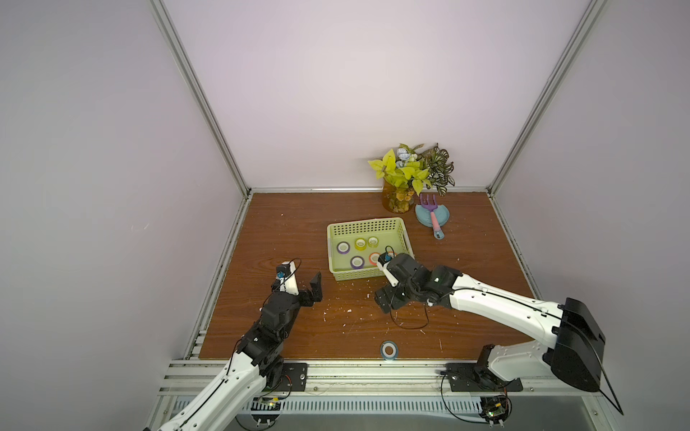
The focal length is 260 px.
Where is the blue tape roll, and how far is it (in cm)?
(389, 348), 79.8 cm
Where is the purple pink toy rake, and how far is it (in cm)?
(432, 205), 116.6 cm
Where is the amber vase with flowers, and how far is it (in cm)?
(404, 171), 93.1 cm
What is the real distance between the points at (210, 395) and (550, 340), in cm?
62.2
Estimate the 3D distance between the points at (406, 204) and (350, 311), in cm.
50.4
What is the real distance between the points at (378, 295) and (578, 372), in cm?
41.5
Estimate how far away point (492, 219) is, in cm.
112.8
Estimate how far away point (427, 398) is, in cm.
72.4
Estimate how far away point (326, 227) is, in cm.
99.4
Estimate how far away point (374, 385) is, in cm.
74.3
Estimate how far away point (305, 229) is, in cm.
111.3
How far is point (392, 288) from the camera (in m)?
0.710
